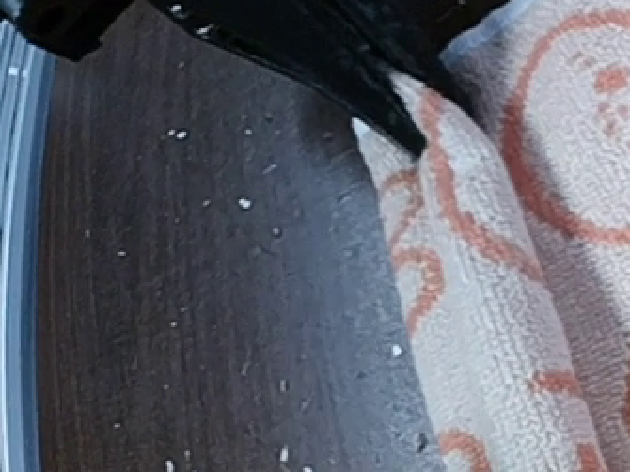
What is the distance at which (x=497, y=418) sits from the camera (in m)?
0.096

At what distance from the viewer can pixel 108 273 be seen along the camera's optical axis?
246 millimetres

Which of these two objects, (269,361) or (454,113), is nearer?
(454,113)

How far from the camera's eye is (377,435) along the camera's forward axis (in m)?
0.147

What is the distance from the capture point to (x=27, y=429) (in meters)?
0.275

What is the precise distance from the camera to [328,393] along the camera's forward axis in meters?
0.159

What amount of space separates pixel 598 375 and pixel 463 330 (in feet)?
0.084

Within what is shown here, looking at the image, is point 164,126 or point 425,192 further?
point 164,126

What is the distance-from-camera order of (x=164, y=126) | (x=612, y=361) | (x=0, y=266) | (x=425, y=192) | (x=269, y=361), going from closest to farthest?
(x=612, y=361), (x=425, y=192), (x=269, y=361), (x=164, y=126), (x=0, y=266)

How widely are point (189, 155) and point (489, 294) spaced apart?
14.6 centimetres

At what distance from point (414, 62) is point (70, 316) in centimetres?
20.0

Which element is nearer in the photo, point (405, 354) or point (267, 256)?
point (405, 354)

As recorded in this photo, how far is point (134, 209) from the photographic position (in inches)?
9.50

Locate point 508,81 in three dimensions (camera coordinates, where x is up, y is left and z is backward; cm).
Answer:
(3.3, -4.1, -13.0)

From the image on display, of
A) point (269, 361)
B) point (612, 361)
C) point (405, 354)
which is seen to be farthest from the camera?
point (269, 361)

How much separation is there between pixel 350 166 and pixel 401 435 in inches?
2.81

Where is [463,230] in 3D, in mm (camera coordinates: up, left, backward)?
(1, -26, -111)

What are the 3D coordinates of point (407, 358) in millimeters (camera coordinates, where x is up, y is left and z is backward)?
(-29, -21, -146)

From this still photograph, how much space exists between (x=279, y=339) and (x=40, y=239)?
0.595 feet

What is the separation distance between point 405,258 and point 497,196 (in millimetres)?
29

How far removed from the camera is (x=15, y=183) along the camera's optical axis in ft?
1.131

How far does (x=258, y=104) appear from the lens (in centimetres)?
20.3

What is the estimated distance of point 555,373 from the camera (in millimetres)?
95
